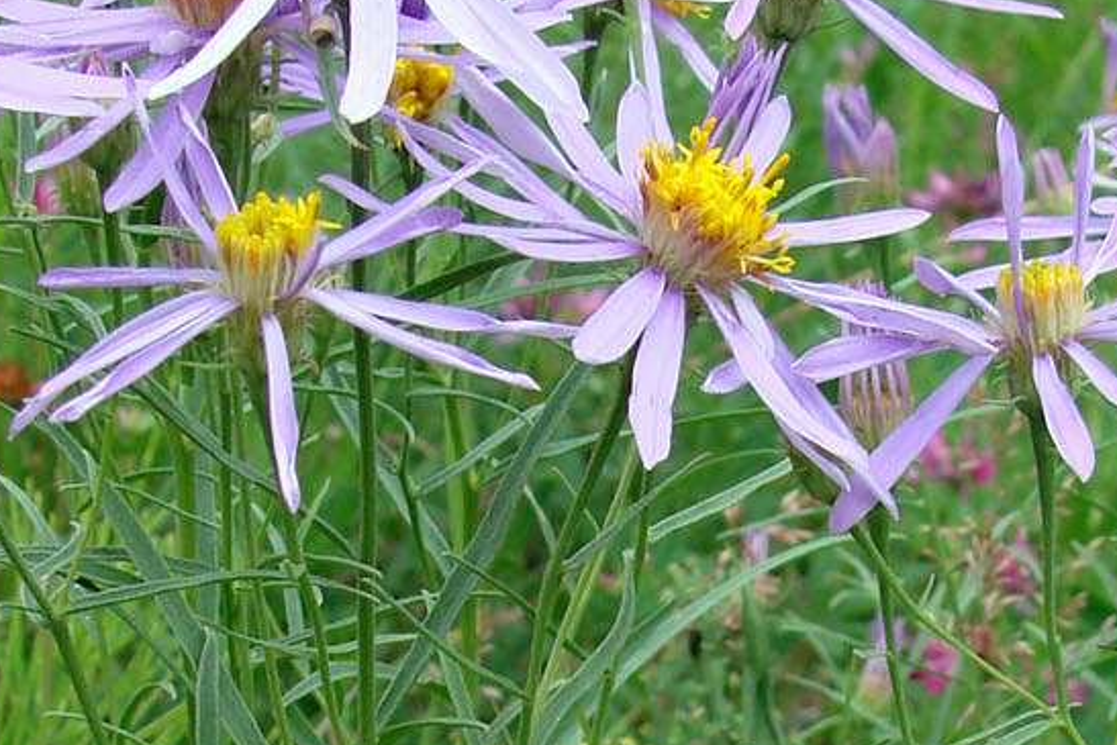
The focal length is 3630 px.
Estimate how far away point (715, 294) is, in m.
0.257
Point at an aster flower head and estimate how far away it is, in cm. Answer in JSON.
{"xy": [262, 299], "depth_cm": 24.7}
